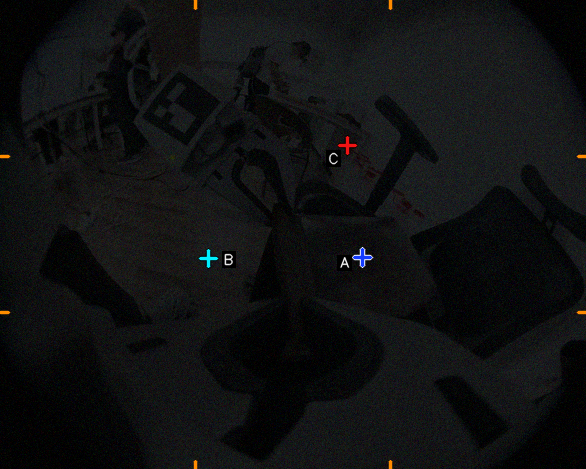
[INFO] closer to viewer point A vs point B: point A
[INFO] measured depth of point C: 152.6 centimeters
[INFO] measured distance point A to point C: 187.6 centimeters
